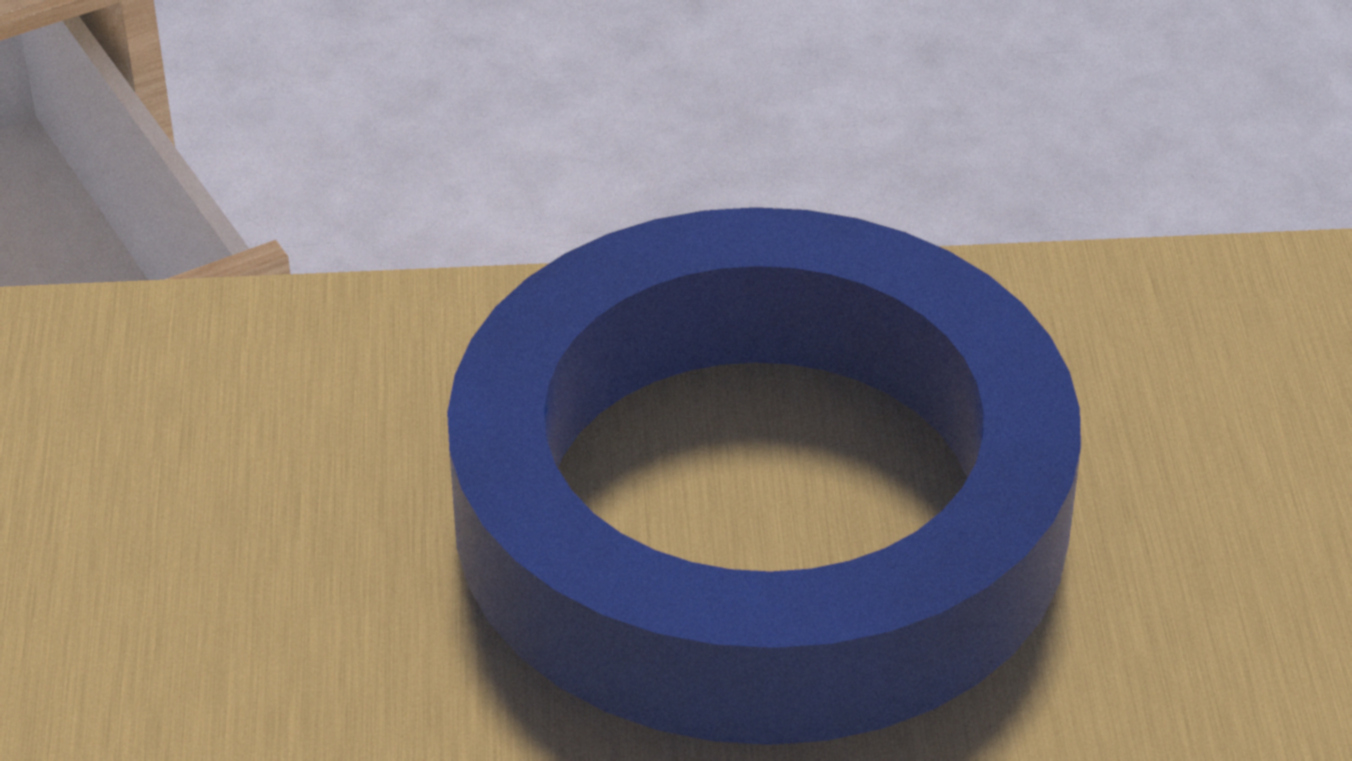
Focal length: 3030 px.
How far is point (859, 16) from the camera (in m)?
2.109
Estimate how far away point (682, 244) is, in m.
0.555
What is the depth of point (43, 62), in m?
1.453
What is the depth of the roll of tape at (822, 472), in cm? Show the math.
Real size: about 10.7 cm
Edges: (453, 495), (1079, 456)
Apparent size = sqrt((1079 - 453)^2 + (495 - 456)^2) = 627 px
Distance = focal length * real size / apparent size = 3030 * 10.7 / 627 = 51.7 cm
